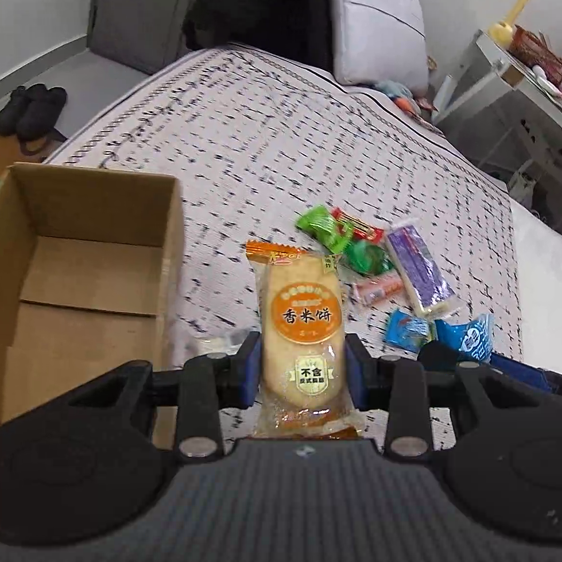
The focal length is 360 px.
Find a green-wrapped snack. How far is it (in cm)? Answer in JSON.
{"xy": [333, 233], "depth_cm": 38.5}
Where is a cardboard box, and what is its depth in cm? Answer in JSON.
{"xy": [67, 292], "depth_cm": 26.2}
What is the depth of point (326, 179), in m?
0.460
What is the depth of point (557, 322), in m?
0.494
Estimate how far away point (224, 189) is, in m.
0.397
